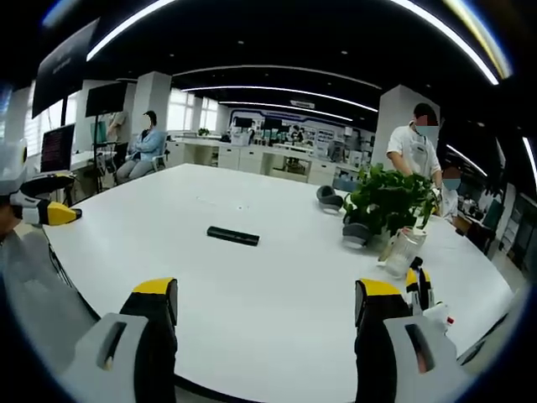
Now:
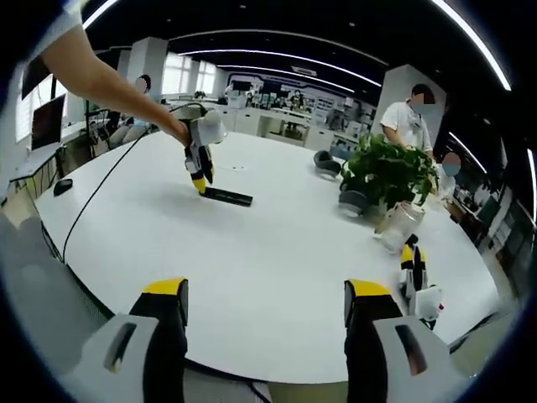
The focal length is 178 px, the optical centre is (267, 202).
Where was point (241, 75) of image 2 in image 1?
[242, 111]
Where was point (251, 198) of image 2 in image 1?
[258, 237]
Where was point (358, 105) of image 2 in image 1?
[357, 133]
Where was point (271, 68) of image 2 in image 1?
[271, 103]
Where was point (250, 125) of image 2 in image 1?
[254, 163]
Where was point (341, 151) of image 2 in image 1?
[345, 182]
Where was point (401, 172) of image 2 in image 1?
[401, 199]
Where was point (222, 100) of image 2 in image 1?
[226, 137]
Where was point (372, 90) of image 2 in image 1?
[369, 116]
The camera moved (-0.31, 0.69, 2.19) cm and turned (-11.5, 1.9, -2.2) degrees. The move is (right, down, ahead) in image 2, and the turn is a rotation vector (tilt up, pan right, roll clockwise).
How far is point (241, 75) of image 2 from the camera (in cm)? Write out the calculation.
In image 1: (242, 111)
Lens distortion: too large to triangulate
Estimated depth ~ 403.9 cm
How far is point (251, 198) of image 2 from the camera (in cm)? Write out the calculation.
In image 1: (258, 237)
Lens distortion: small
Without the rotation = (258, 237) rotated by (11.5, -1.9, 2.2) degrees = (252, 200)
Shift in y = 200 - 198 = 2 px, too small to triangulate
Estimated depth ~ 48.0 cm
